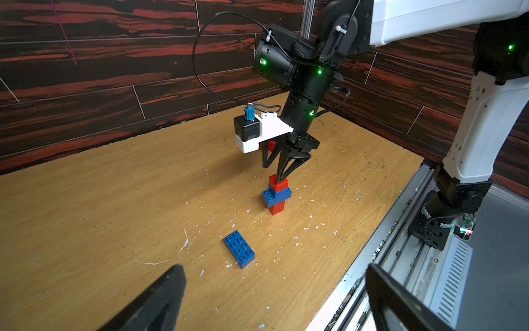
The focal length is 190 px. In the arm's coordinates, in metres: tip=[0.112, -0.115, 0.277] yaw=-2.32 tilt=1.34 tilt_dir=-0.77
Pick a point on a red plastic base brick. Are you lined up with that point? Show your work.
Red plastic base brick: at (276, 208)
Spot straight below the gripper: below the image
Error right in the image ≈ 0.035 m
Error up in the image ≈ 0.236 m
Image right, in the arm's axes = (cos(yaw), sin(yaw)) = (cos(-2.32), sin(-2.32)) = (-0.681, -0.732)
Image up, in the arm's axes = (-sin(yaw), cos(yaw)) = (0.732, -0.681)
Move = error right × image right + error up × image up = 0.035 × (-0.681, -0.732) + 0.236 × (0.732, -0.681) = (0.149, -0.186) m
Target = tip + move = (0.112, -0.115) + (0.149, -0.186) = (0.261, -0.301) m
Distance to move = √(0.149² + (-0.186)²) = 0.238 m
Lined up (within 0.02 m)? 0.238 ≥ 0.02, so no
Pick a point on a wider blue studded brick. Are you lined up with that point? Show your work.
Wider blue studded brick: at (235, 243)
Spot straight below the gripper: below the image
Error right in the image ≈ -0.048 m
Error up in the image ≈ 0.152 m
Image right, in the arm's axes = (cos(yaw), sin(yaw)) = (cos(-2.32), sin(-2.32)) = (-0.681, -0.732)
Image up, in the arm's axes = (-sin(yaw), cos(yaw)) = (0.732, -0.681)
Move = error right × image right + error up × image up = -0.048 × (-0.681, -0.732) + 0.152 × (0.732, -0.681) = (0.144, -0.068) m
Target = tip + move = (0.112, -0.115) + (0.144, -0.068) = (0.256, -0.183) m
Distance to move = √(0.144² + (-0.068)²) = 0.159 m
Lined up (within 0.02 m)? 0.159 ≥ 0.02, so no
